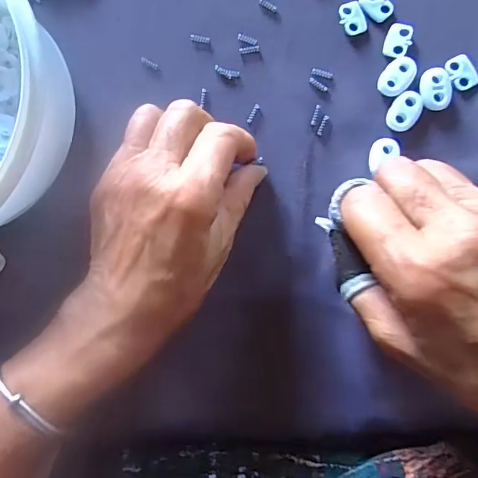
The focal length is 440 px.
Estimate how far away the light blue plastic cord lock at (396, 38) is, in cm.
24.4
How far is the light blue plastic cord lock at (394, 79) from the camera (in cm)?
24.2
